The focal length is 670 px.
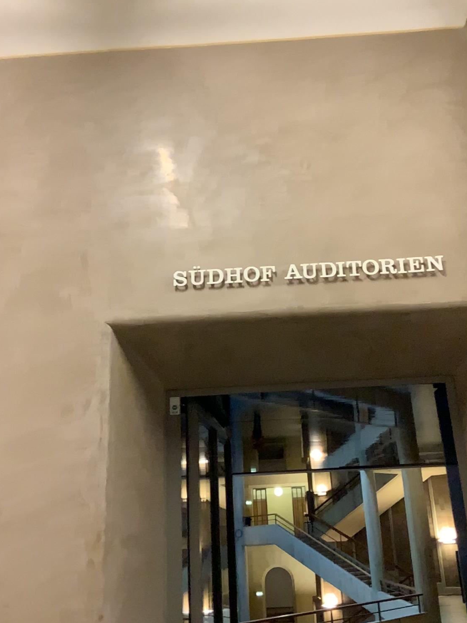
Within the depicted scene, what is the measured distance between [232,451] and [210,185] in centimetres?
232

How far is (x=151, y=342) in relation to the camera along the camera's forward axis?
10.1ft

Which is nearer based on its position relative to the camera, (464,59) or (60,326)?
(60,326)

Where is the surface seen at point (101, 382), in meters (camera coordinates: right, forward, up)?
(-0.57, 2.89, -0.31)

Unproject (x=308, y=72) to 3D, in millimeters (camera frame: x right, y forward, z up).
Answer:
(379, 3366, 1215)

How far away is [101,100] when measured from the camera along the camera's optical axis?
3.37 meters

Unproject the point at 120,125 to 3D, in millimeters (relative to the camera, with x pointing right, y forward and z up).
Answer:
(-562, 3312, 922)

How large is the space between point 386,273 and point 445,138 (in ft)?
2.54

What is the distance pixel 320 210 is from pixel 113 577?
182 cm

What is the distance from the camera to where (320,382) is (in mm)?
3380

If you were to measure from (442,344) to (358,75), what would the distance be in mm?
1413

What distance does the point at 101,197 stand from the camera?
318 cm

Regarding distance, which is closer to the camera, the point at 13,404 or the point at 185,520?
the point at 13,404

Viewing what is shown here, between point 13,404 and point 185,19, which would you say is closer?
point 13,404

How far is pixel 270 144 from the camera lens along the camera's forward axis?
10.6 feet

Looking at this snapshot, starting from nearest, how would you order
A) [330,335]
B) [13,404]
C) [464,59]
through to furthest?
[13,404] → [330,335] → [464,59]

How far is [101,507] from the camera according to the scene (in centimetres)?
275

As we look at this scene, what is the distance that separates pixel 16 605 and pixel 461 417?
7.11 feet

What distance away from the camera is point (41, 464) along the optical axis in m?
2.77

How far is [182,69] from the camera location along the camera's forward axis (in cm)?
342

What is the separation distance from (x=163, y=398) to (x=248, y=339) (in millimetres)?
593

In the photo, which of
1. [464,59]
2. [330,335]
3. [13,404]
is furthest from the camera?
[464,59]

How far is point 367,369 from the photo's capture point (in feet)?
10.9
